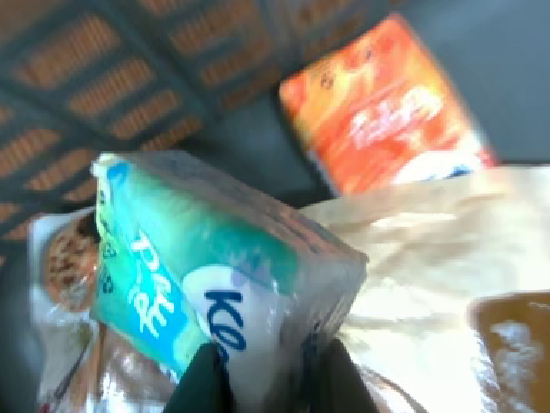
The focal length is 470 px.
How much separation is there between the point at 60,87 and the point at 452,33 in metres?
0.145

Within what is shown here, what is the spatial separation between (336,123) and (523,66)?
0.079 m

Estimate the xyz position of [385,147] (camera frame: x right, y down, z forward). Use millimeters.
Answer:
(37, -20, 160)

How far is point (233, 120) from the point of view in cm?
17.7

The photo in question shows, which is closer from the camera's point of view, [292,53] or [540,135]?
[292,53]

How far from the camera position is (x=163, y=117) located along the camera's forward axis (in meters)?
0.151

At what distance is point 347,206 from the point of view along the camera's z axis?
0.159 meters

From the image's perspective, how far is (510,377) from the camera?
14.8 cm

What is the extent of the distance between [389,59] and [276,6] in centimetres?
5.0

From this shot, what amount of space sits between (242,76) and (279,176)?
0.046 metres

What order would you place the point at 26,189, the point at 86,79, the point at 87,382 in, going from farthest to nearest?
the point at 87,382 > the point at 26,189 > the point at 86,79

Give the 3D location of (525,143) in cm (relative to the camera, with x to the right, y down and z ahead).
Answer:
(9.4, -2.4, 17.8)

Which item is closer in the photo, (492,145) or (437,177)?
(437,177)

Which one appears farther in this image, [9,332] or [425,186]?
[9,332]

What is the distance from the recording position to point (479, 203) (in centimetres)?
15.1

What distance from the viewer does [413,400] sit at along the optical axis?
0.149 metres

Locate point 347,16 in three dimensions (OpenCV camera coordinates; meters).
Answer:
(0.024, -0.063, 0.153)

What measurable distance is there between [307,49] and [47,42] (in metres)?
0.087

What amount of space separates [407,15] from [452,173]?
0.063 metres

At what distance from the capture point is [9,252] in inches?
6.91

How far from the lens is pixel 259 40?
0.140 metres

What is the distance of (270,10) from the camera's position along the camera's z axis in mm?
129

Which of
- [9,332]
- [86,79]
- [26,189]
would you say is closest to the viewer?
[86,79]
